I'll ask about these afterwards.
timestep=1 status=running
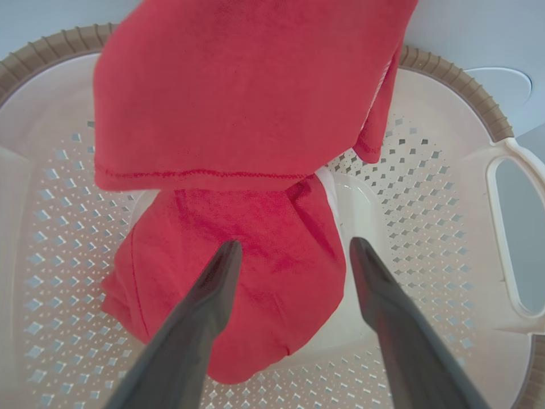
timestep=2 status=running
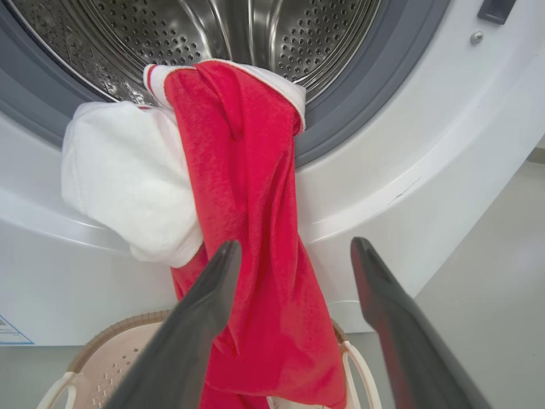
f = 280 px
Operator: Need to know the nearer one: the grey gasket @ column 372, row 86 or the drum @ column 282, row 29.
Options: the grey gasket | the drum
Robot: the grey gasket
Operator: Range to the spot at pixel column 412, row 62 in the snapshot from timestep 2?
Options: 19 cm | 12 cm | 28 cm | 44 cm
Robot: 19 cm
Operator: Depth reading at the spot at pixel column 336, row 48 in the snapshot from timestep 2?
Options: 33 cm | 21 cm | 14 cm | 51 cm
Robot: 51 cm
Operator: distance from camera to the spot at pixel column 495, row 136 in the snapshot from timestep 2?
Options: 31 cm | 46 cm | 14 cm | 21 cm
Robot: 21 cm
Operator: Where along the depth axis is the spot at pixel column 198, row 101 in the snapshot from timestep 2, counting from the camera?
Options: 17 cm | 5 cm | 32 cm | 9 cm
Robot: 17 cm
